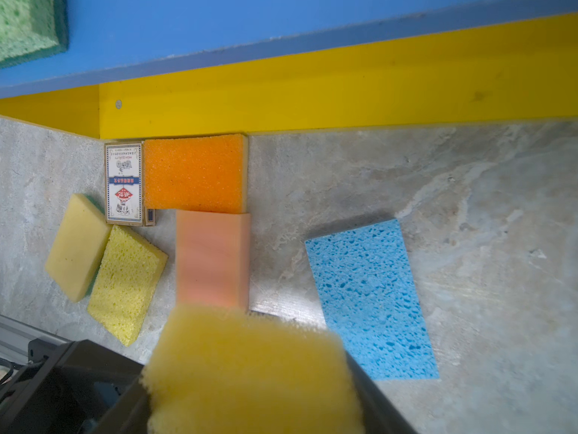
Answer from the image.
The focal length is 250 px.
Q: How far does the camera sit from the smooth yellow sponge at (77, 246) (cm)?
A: around 28.0 centimeters
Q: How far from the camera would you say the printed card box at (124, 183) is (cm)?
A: around 26.2 centimeters
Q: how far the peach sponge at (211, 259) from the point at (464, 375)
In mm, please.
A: around 228 millimeters
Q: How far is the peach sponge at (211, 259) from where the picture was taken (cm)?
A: around 23.3 centimeters
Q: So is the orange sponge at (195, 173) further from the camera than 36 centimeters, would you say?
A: no
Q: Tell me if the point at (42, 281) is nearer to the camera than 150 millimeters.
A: no
